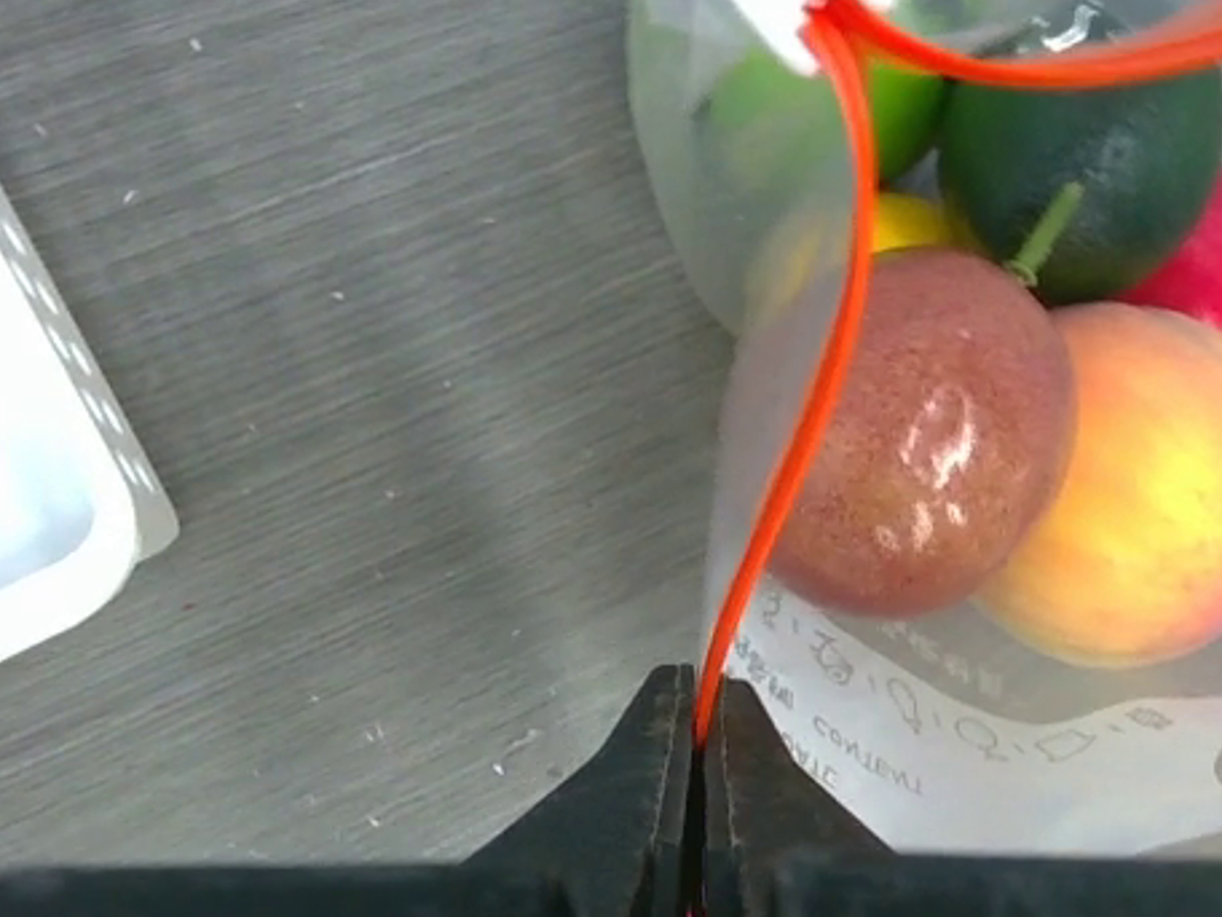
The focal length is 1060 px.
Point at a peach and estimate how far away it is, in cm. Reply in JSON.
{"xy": [1180, 513], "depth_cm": 19.6}
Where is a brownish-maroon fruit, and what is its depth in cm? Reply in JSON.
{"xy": [941, 454], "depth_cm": 17.1}
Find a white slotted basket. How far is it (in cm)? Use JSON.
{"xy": [6, 500], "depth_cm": 25.0}
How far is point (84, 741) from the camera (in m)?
0.257
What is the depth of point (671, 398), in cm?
29.4
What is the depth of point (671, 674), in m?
0.142
